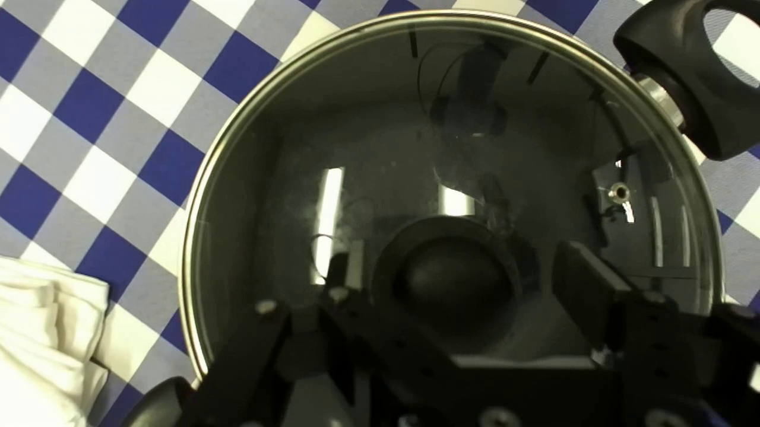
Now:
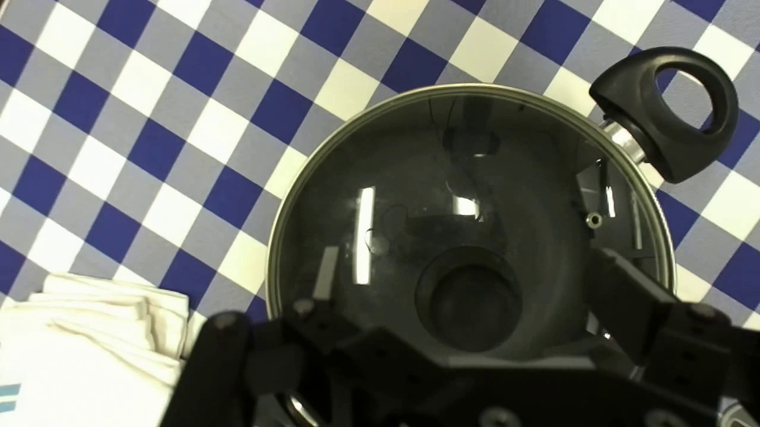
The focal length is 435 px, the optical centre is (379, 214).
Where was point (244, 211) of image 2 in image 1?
[186, 184]
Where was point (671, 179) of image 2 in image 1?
[717, 155]
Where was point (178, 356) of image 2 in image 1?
[87, 357]
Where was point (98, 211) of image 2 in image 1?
[11, 175]
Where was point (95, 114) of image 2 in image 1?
[21, 60]
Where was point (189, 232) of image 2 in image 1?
[119, 206]
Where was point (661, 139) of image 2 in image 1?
[707, 98]
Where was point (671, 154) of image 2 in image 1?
[719, 120]
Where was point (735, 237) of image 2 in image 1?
out of view
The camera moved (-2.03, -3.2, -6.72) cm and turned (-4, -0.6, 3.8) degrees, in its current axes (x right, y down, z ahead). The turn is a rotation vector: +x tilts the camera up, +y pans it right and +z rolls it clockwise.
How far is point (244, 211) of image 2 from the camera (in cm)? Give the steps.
In image 1: (186, 184)
Lens distortion: small
With the camera's turn undone = (186, 184) rotated by (4, 0.6, -3.8) degrees = (188, 166)
Disparity in x = 188 - 244 = -56 px
Pixels from centre = 188 - 379 = -191 px
Depth = (focal length · move right - pixels from centre · move ahead) / disparity = (435 · (-2.03) - (-191) · (-6.72)) / (-56) = (-883.05 - 1283.52) / (-56) = -2166.57 / (-56) = 38.7 cm
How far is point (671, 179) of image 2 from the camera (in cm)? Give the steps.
In image 1: (717, 155)
Lens distortion: small
With the camera's turn undone = (717, 155) rotated by (4, 0.6, -3.8) degrees = (723, 100)
Disparity in y = 100 - 179 = -79 px
Pixels from centre = 100 - 214 = -114 px
Depth = (focal length · move down - pixels from centre · move ahead) / disparity = (435 · (-3.2) - (-114) · (-6.72)) / (-79) = (-1392 - 766.08) / (-79) = -2158.08 / (-79) = 27.3 cm
